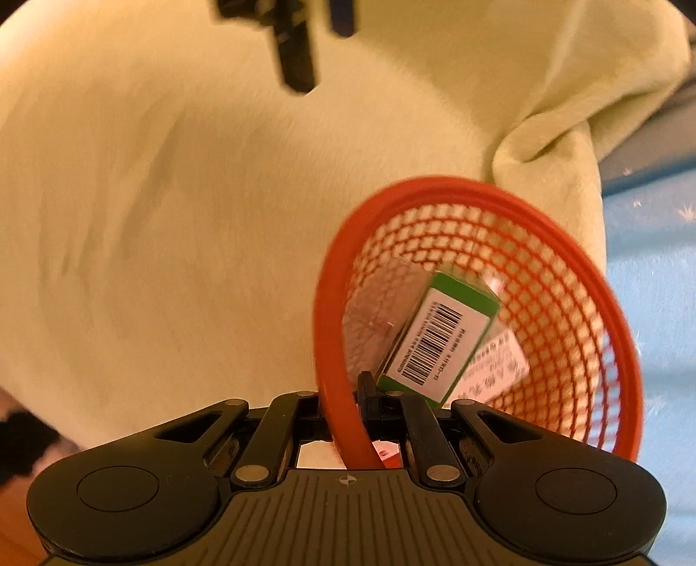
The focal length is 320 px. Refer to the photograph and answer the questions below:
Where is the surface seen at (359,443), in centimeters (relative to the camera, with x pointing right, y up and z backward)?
(0.4, -3.7, -8.3)

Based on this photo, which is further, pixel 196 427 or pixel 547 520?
pixel 196 427

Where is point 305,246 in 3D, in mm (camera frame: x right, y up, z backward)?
(-42, 63, -349)

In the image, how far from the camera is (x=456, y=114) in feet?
1.398

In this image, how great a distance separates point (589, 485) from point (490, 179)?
0.499 metres

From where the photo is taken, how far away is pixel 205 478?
0.173 feet

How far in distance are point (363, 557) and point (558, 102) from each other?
0.529 m

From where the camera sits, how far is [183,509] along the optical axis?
1.76 inches

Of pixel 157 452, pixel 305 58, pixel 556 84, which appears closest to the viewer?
pixel 157 452

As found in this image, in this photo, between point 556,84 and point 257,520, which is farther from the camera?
point 556,84

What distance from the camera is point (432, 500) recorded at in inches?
1.96

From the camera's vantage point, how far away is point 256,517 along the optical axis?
0.045m

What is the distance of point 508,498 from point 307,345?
0.981ft

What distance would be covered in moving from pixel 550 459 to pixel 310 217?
0.335 meters

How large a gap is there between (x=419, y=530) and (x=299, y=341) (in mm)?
302

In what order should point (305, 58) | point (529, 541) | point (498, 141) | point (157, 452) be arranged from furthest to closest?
point (498, 141) > point (305, 58) > point (157, 452) > point (529, 541)

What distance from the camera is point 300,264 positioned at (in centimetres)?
34.7

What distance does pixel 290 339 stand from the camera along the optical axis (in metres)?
0.339

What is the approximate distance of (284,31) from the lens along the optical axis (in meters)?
0.110

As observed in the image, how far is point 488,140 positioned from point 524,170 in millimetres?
79

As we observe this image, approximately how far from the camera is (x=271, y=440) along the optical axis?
6.9 cm

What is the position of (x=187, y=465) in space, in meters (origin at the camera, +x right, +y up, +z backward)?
(-0.031, -0.032, -0.055)

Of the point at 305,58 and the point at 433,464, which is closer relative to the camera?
the point at 433,464
